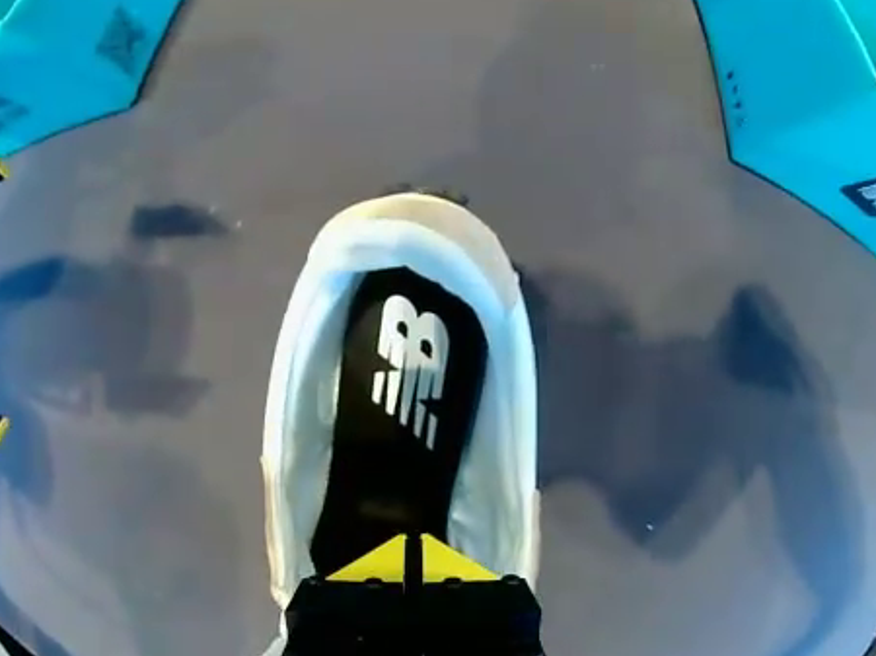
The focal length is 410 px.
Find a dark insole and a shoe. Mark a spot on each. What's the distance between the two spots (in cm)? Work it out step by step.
Dark insole: at (415, 341), depth ≈ 16.2 cm
Shoe: at (401, 396), depth ≈ 16.6 cm
Difference across the image ≈ 2.2 cm
Depth difference = 16.6 - 16.2 = 0.4 cm
Total distance = sqrt(difference across the image^2 + depth difference^2) = sqrt(2.2^2 + 0.4^2) = 2.2 cm
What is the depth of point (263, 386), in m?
0.213
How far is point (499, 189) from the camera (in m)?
0.192
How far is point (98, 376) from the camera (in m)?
0.219
